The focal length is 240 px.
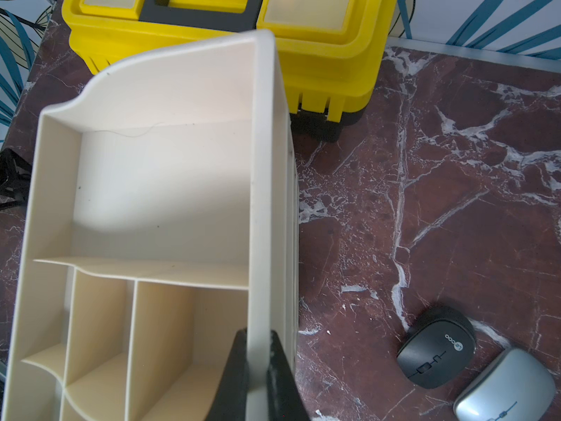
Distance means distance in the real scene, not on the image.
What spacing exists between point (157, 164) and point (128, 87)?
4.7 centimetres

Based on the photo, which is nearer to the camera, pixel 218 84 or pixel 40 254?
pixel 218 84

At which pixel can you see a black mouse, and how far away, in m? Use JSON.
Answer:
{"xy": [437, 351], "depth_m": 0.311}

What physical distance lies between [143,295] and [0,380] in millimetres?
604

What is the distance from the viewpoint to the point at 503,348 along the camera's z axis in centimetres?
33.0

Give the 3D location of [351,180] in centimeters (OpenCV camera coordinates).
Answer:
(10.3, -4.2, 36.6)

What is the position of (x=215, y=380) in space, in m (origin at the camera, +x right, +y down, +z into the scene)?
(-0.041, 0.099, 0.146)

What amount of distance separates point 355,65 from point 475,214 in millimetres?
268

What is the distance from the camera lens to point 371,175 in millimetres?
364

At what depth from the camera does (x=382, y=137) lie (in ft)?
1.206

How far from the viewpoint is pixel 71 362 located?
122 millimetres

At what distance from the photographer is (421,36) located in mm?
387

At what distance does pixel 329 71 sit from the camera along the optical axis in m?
0.209

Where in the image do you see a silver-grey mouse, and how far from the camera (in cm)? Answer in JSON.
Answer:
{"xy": [506, 386], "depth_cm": 30.8}

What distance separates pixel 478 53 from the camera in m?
0.370

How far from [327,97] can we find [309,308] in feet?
0.867

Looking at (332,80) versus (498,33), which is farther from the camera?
(498,33)

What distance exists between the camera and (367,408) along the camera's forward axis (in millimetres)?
335

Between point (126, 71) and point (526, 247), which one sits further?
point (526, 247)
